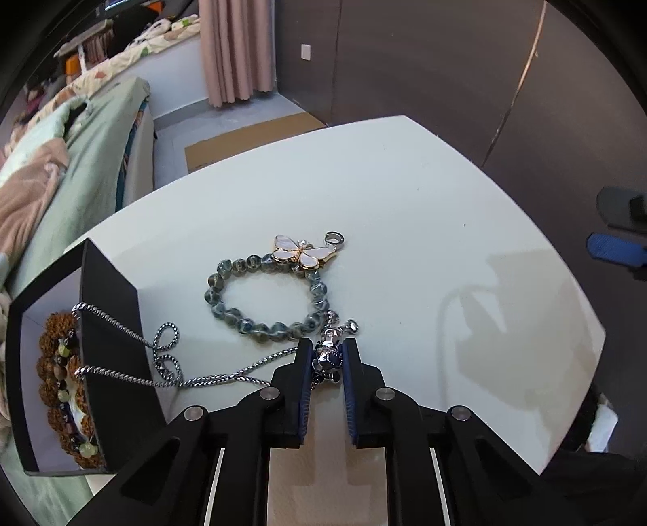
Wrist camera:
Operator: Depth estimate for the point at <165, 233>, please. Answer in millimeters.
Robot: 159
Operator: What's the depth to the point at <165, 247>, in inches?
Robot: 6.0
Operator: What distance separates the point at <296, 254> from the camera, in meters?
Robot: 0.150
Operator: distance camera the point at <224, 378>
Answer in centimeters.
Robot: 11.6
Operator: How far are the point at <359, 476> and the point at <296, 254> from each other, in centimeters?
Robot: 13.1
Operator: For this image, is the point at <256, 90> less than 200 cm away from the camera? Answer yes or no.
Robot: Yes.
